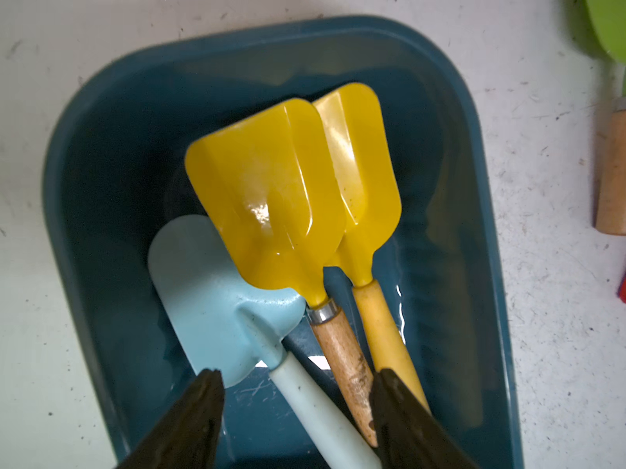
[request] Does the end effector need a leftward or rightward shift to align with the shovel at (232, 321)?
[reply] That's left.
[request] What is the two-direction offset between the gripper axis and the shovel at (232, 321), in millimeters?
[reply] It's 38 millimeters to the left and 23 millimeters down.
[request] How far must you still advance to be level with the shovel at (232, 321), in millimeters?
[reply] About 51 millimeters.
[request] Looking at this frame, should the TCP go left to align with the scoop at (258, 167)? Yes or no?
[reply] yes
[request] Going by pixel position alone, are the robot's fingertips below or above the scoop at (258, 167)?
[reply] The robot's fingertips appear below the scoop at (258, 167) in the photo.
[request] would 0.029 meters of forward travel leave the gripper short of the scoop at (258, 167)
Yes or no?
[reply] yes
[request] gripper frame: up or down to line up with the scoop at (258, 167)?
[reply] To aim directly at the scoop at (258, 167), the end effector must shift, in its own frame, up.
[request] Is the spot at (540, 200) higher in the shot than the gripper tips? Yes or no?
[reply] Yes.
